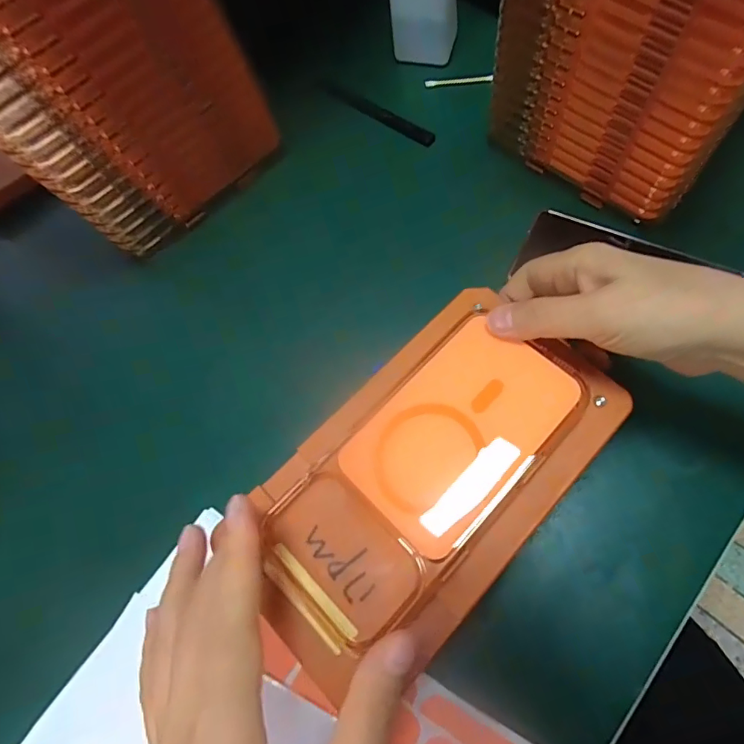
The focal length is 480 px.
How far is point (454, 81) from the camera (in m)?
0.45
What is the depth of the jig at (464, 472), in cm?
23.8
